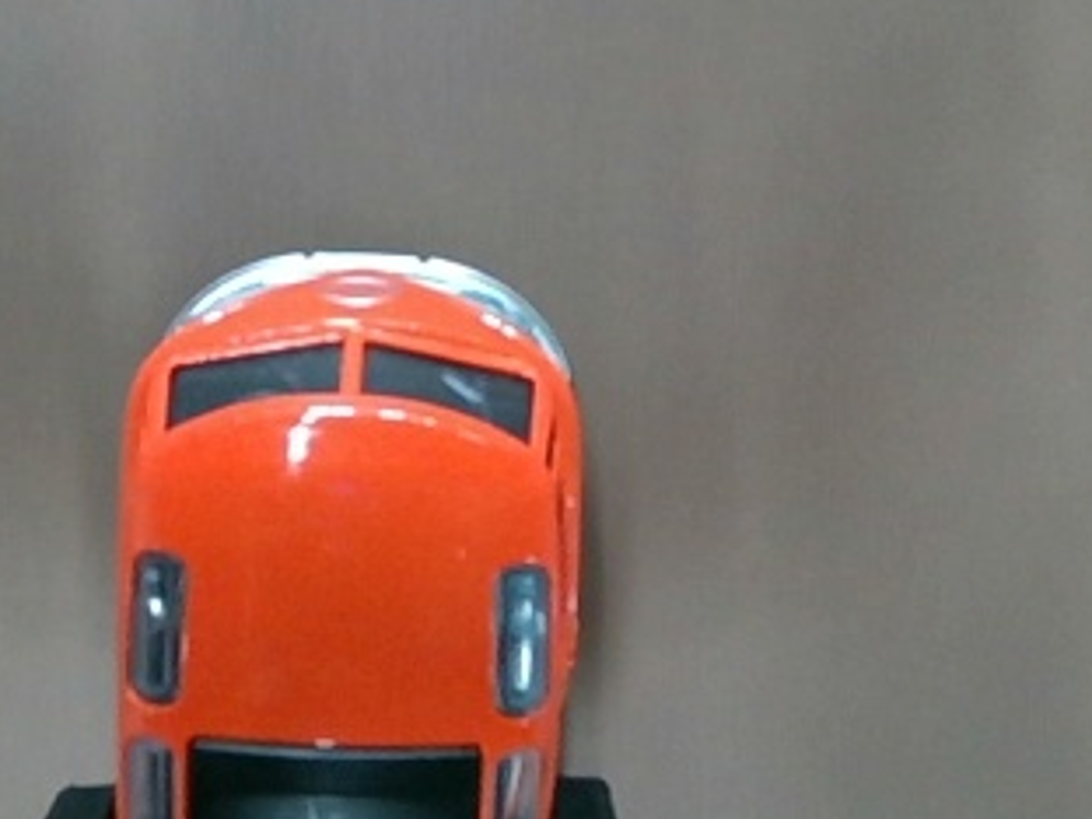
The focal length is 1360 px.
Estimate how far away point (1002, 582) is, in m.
0.175
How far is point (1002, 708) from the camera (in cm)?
17.7
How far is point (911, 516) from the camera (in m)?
0.175
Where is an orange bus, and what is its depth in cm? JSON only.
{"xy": [351, 449], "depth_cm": 12.7}
